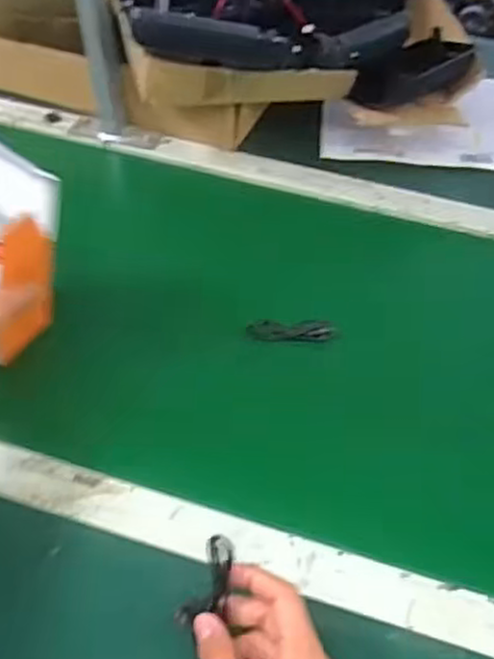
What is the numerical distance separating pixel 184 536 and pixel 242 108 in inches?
19.12

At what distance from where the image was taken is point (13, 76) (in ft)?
2.967

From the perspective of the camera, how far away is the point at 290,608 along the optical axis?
41.7 centimetres

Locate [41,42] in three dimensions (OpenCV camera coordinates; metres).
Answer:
(-0.239, -0.336, 0.862)

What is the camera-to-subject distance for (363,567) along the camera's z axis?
50.7 centimetres

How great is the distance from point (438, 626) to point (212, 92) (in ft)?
1.812

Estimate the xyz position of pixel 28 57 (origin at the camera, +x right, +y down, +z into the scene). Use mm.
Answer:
(-262, -328, 886)

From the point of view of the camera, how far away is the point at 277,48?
0.715 m

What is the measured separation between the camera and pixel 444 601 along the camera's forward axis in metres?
0.489

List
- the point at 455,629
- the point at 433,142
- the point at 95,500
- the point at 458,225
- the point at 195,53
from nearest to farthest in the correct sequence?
the point at 455,629, the point at 95,500, the point at 195,53, the point at 458,225, the point at 433,142

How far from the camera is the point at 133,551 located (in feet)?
1.672

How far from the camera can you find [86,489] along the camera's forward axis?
55.3 cm

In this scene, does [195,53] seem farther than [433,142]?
No

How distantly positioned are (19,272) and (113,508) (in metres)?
0.193

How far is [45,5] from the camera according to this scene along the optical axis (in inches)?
33.10

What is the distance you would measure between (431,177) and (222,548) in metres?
0.603

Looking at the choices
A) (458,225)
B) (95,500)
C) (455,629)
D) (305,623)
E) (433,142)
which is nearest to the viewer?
(305,623)

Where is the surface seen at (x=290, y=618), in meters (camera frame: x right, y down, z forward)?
(0.026, 0.166, 0.412)

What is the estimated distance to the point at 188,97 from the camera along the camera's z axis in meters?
0.763

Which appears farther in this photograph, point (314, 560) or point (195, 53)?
point (195, 53)

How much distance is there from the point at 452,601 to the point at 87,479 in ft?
0.927

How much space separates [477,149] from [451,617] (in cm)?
57.1
